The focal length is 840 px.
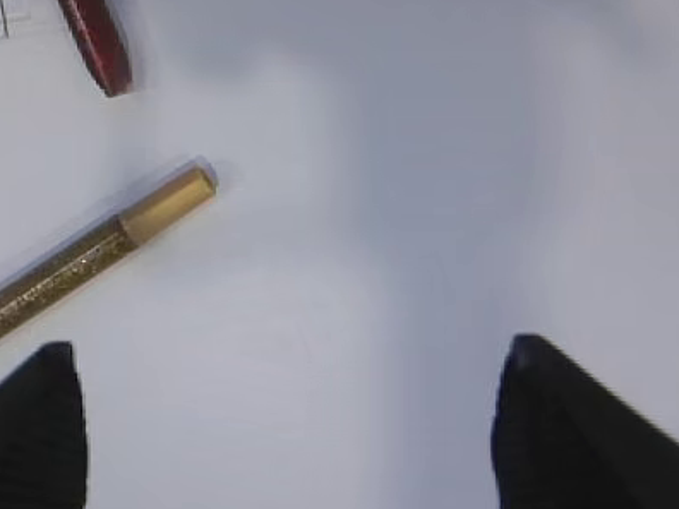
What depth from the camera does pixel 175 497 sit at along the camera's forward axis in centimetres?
31.6

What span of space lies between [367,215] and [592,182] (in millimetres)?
78

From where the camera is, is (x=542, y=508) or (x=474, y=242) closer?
(x=542, y=508)

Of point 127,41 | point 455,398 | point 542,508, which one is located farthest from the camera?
point 455,398

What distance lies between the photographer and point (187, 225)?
29.4 centimetres

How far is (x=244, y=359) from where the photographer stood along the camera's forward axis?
0.305 m

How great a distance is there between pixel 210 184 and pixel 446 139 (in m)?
0.083

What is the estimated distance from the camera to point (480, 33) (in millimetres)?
284

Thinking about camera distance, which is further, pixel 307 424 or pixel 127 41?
pixel 307 424

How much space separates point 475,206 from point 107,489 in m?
0.169

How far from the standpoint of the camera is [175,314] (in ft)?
0.987

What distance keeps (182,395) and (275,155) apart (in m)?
0.094

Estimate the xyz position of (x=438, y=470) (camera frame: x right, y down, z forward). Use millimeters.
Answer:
(36, 78, 317)

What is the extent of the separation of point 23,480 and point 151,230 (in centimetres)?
19.4

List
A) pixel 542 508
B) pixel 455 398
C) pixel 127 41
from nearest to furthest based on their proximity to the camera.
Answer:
pixel 542 508 → pixel 127 41 → pixel 455 398

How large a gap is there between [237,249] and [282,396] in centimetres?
5.7

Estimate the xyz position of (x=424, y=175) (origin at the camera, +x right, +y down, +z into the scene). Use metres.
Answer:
(0.030, -0.028, 0.293)

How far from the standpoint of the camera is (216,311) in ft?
0.988

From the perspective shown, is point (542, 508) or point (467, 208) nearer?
point (542, 508)

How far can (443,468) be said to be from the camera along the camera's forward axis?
317 mm

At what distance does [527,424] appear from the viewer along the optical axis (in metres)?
0.109

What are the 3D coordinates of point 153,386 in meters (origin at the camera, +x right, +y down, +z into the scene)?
(-0.067, 0.048, 0.306)

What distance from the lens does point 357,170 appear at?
0.959 ft
